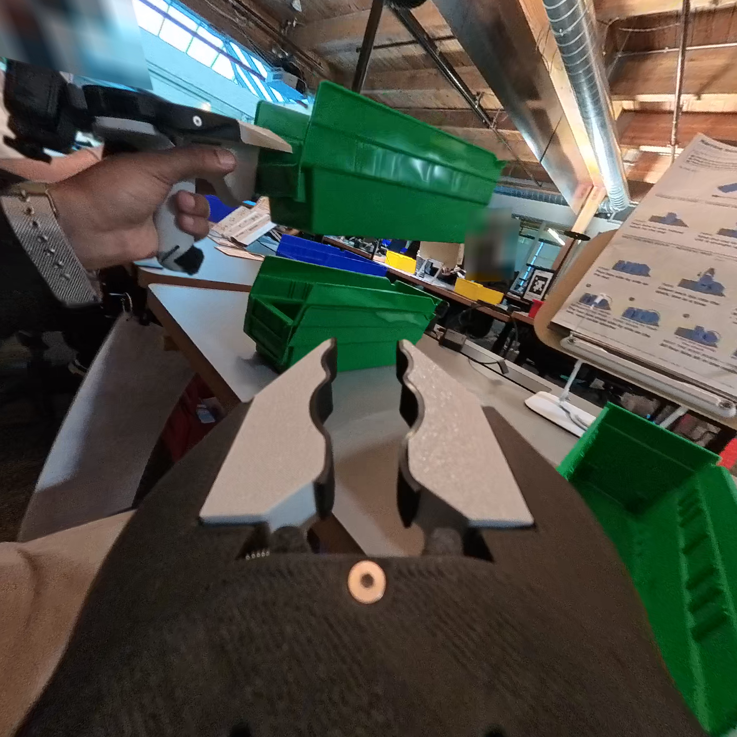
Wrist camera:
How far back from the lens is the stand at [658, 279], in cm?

It's roughly 47.9 cm from the lens.

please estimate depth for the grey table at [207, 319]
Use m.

It's roughly 0.470 m from the lens.

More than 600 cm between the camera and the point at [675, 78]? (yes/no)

No.

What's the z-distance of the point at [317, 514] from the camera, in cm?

7.4 cm or so.

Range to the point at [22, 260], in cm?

It's about 20.4 cm away.

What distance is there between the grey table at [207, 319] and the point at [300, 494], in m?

The distance is about 0.475 m.

